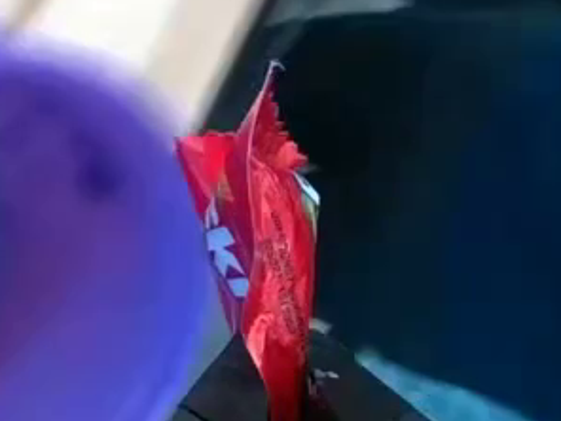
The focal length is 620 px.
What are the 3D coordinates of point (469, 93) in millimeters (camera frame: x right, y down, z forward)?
(114, -70, 394)

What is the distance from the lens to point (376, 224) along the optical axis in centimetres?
39.7

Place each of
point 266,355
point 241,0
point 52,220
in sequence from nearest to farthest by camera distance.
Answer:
point 266,355
point 52,220
point 241,0

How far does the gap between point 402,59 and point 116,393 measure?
0.928 ft

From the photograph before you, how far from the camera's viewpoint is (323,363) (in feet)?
0.289

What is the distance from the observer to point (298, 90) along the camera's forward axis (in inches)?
15.68

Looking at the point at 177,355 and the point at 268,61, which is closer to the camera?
the point at 177,355

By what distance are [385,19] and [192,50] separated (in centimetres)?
13.3

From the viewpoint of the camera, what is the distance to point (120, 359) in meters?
0.215

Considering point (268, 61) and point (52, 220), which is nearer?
point (52, 220)

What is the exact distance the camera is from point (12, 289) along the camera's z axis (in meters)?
0.243

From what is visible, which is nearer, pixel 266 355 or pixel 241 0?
pixel 266 355

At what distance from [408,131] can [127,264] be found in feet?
0.751

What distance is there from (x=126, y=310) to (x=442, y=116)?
25.1 centimetres

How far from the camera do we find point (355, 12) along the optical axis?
39.6 cm

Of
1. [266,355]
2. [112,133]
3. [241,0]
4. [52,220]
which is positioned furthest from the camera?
[241,0]

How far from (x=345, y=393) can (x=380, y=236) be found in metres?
0.323

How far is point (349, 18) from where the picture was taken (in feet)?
1.314

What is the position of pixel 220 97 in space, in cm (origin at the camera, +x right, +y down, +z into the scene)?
(-3.6, -6.6, 36.5)

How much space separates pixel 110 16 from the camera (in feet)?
0.971

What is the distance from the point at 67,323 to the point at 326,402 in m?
0.180

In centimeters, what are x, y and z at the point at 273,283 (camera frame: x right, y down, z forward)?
(-0.1, 1.1, 9.3)

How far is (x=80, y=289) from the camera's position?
234 mm
